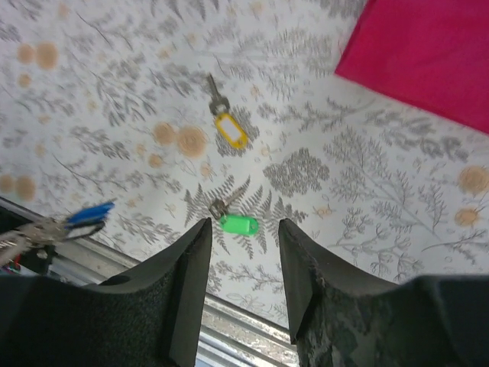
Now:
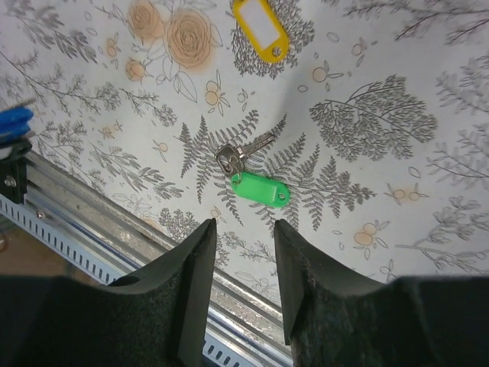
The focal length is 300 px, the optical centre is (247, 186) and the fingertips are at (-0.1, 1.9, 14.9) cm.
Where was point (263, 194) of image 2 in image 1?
[241, 227]
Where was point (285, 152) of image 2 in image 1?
[252, 198]
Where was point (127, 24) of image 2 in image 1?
[152, 136]
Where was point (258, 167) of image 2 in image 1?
[236, 210]
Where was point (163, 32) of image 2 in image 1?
[174, 138]
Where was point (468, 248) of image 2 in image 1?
[366, 238]
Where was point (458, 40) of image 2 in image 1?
[326, 129]
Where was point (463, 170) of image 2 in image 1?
[348, 192]
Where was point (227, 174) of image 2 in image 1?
[217, 218]
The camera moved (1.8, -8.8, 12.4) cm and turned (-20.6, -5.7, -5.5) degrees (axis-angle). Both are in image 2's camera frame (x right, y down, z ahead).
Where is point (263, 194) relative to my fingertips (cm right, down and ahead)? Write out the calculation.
Match in image 1: (241, 227)
Lens distortion: small
With the camera's turn undone = (241, 227) rotated by (20.6, 5.7, 5.5) degrees = (273, 118)
Shift in y = 118 - 194 = -76 px
Pixels from centre = 118 - 186 = -68 px
Depth = (focal length * move down - pixels from centre * move ahead) / shift = (300 * (-8.8) - (-68) * 12.4) / (-76) = (-2640 - (-843.2)) / (-76) = -1796.8 / (-76) = 23.6 cm
Right of the camera = (x - centre x) * depth / focal length = (263 - 247) * 23.6 / 300 = 1.3 cm
Down from the camera = (y - centre y) * depth / focal length = (194 - 186) * 23.6 / 300 = 0.6 cm
Offset = (right, down, depth) - fingertips = (1.3, 0.6, 23.6) - (-0.1, 1.9, 14.9) = (1.4, -1.3, 8.7) cm
Is that point where the fingertips would close? no
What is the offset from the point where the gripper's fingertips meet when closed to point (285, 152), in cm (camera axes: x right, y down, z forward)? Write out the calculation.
Match in image 1: (252, 198)
Lens distortion: small
With the camera's turn undone = (252, 198) rotated by (20.6, 5.7, 5.5) degrees = (288, 88)
Shift in y = 88 - 152 = -64 px
Pixels from centre = 88 - 186 = -98 px
Depth = (focal length * move down - pixels from centre * move ahead) / shift = (300 * (-8.8) - (-98) * 12.4) / (-64) = (-2640 - (-1215.2)) / (-64) = -1424.8 / (-64) = 22.3 cm
Right of the camera = (x - centre x) * depth / focal length = (285 - 247) * 22.3 / 300 = 2.8 cm
Down from the camera = (y - centre y) * depth / focal length = (152 - 186) * 22.3 / 300 = -2.5 cm
Offset = (right, down, depth) - fingertips = (2.8, -2.5, 22.3) - (-0.1, 1.9, 14.9) = (2.9, -4.4, 7.4) cm
Is that point where the fingertips would close? no
